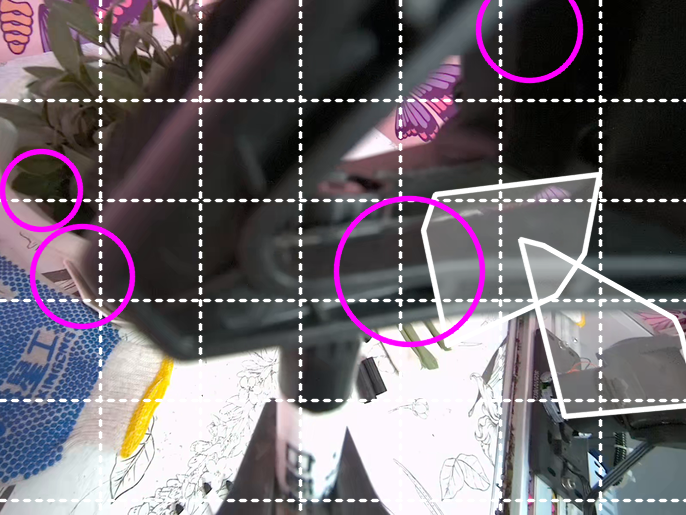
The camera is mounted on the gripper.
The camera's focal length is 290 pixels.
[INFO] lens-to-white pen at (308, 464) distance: 6.0 cm
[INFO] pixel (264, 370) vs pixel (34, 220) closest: pixel (34, 220)
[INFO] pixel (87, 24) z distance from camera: 11.8 cm
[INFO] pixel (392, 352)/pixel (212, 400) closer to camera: pixel (212, 400)
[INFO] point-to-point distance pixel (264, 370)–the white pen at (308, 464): 22.7 cm
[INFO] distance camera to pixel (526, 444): 38.2 cm
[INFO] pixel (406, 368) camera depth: 34.2 cm
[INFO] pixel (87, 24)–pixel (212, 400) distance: 24.9 cm
